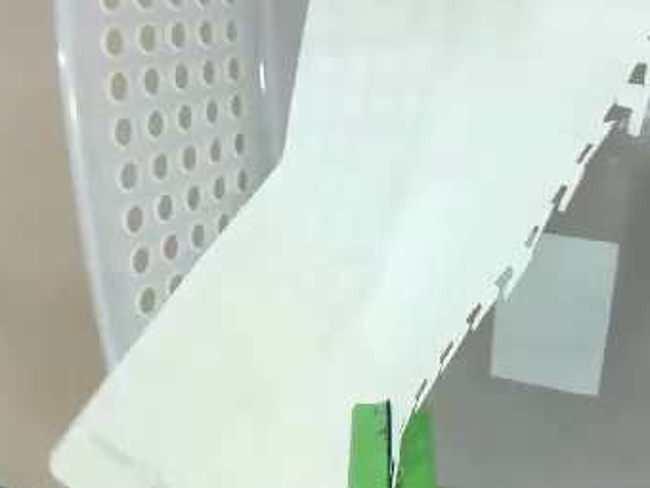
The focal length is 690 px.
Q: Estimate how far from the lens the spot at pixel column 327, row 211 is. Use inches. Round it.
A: I'd estimate 8 inches.
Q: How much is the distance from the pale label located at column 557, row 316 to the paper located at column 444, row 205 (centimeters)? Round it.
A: Approximately 5 centimeters.
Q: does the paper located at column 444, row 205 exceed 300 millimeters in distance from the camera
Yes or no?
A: No.
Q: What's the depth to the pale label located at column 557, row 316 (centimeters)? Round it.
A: Looks like 20 centimeters.
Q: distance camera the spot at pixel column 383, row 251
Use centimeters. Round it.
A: Close to 20 centimeters.
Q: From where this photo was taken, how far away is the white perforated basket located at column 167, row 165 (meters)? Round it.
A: 0.20 meters, roughly.
